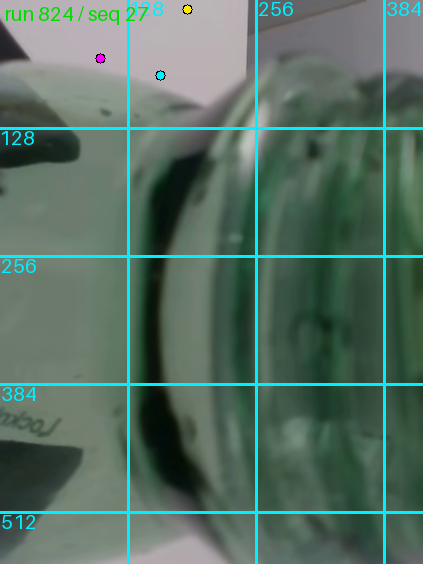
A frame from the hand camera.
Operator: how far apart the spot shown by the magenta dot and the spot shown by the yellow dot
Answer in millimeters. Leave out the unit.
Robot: 80
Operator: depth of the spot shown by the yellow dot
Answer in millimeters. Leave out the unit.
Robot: 327
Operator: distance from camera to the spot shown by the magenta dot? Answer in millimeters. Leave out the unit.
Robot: 280
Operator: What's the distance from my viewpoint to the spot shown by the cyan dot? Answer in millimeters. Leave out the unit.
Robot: 313
